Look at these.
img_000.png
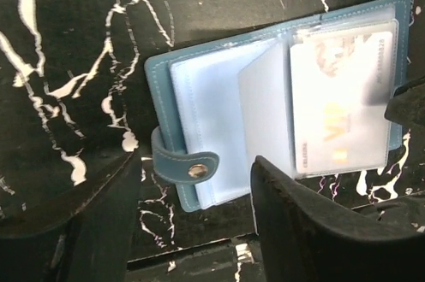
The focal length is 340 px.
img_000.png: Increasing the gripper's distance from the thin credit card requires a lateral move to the left.
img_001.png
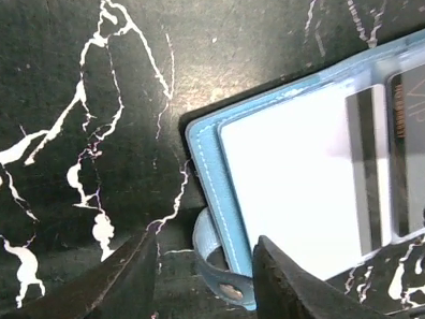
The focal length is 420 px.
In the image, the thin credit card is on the right.
